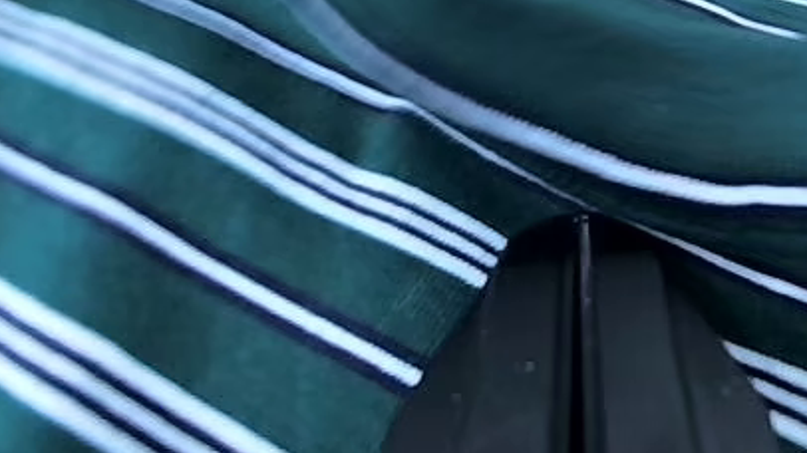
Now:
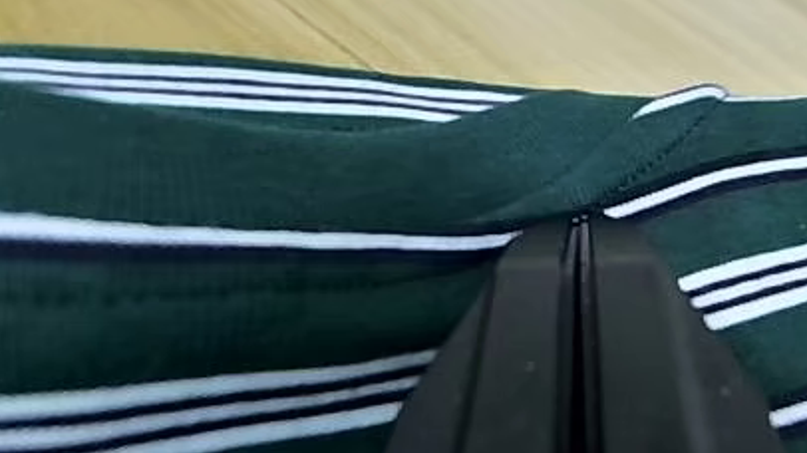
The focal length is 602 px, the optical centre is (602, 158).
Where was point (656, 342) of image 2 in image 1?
on the gripper
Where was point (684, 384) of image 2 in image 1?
on the gripper
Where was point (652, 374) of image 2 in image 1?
on the gripper
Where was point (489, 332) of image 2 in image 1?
on the gripper
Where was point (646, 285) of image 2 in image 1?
on the gripper
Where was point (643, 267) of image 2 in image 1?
on the gripper
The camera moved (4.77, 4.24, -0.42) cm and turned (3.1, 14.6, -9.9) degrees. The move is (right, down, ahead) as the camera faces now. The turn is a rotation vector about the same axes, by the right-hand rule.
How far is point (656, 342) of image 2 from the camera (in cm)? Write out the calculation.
Same point in image 1: it moves with the camera, so can't triangulate
Depth ≈ 6.7 cm
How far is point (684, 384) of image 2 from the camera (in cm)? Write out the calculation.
Same point in image 1: it moves with the camera, so can't triangulate
Depth ≈ 6.3 cm
